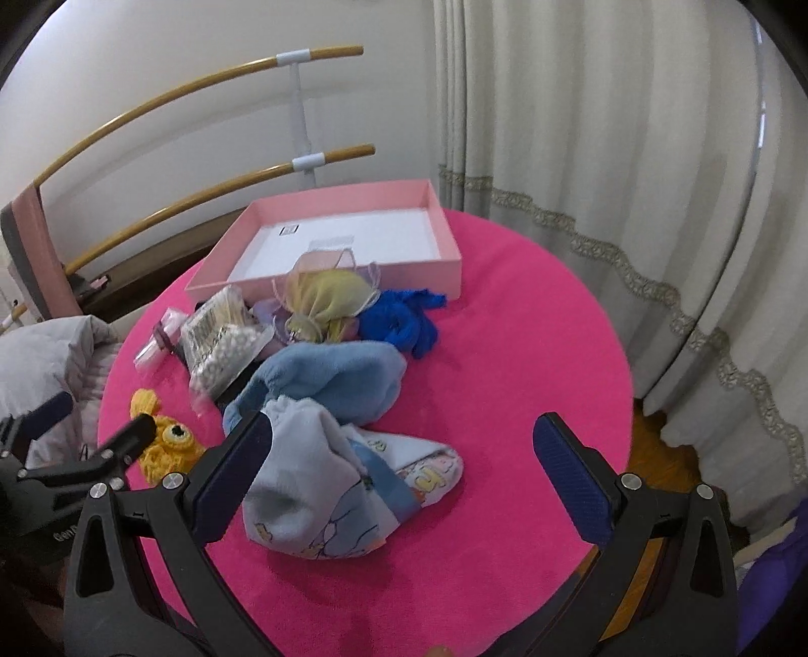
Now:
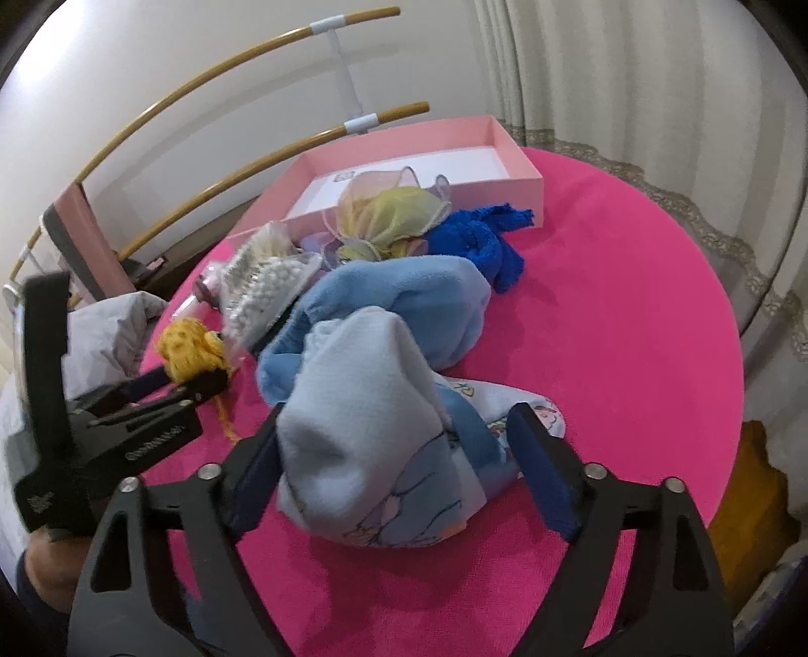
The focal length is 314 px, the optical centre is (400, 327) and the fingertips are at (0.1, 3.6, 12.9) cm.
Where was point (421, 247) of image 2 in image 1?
[354, 325]
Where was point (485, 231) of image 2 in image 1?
[406, 314]
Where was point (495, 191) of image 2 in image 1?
[419, 272]
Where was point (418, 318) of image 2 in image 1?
[349, 389]
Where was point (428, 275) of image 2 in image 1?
[358, 361]
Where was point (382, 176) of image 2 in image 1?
[324, 255]
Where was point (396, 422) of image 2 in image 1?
[328, 479]
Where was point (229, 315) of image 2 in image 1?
[194, 369]
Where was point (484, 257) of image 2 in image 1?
[403, 337]
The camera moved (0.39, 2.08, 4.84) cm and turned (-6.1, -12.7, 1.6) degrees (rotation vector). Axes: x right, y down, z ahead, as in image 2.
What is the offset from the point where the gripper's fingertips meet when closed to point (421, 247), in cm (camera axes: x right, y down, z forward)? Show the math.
Match in image 1: (354, 325)
Lens distortion: small
With the camera's turn undone = (354, 325) rotated by (6.1, 12.7, -1.6) degrees = (423, 292)
Parallax in y = 292 - 247 = 45 px
Pixels from centre = 292 - 327 = -35 px
Depth = (focal length * move down - pixels from centre * move ahead) / parallax = (314 * 2.08 - (-35) * 4.84) / 45 = (653.12 - (-169.4)) / 45 = 822.52 / 45 = 18.3 cm
Right of the camera ≈ 1.3 cm
Down from the camera ≈ -4.8 cm
Offset = (right, down, depth) - fingertips = (1.3, -4.8, 18.3) - (0.1, 3.6, 12.9) = (1.2, -8.4, 5.4) cm
Would closing now pinch that exact spot? no
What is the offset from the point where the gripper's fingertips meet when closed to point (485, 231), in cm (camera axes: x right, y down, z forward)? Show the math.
Match in image 1: (406, 314)
Lens distortion: too large to triangulate
Depth ≈ 16.9 cm
Right of the camera ≈ 4.9 cm
Down from the camera ≈ -5.5 cm
Offset = (right, down, depth) - fingertips = (4.9, -5.5, 16.9) - (0.1, 3.6, 12.9) = (4.8, -9.1, 4.0) cm
Would closing now pinch that exact spot? no
